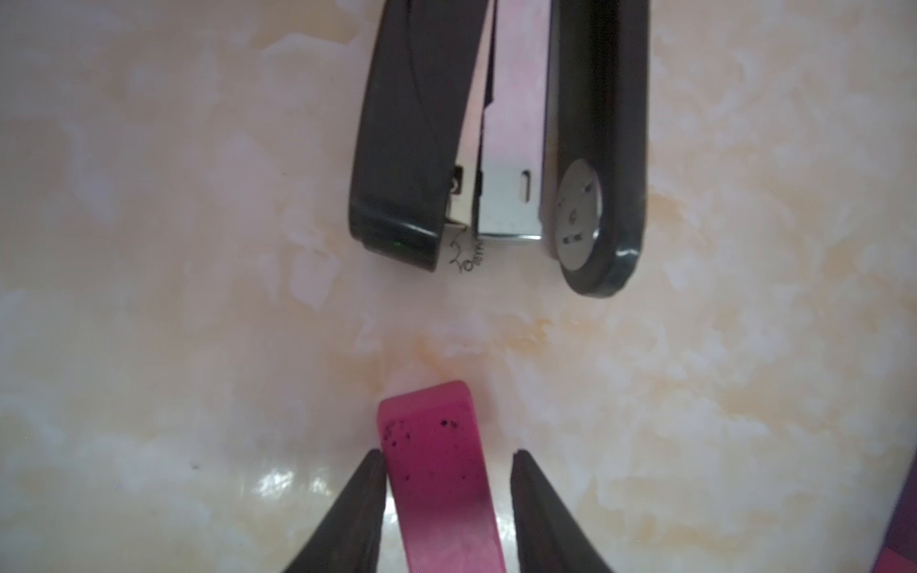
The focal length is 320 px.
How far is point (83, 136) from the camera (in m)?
0.093
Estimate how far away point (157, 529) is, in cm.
10.1
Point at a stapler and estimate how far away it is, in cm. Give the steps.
Position in the image: (411, 149)
Endpoints: (357, 144), (645, 148)
Apparent span = √((645 − 357)² + (148 − 144)²) = 288 px
Real span ≈ 6.8 cm
Distance = focal length × real span ÷ apparent span = 320 × 6.8 ÷ 288 = 7.6 cm
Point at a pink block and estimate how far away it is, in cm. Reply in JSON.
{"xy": [431, 496], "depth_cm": 9.5}
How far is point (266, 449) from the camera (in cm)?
10.3
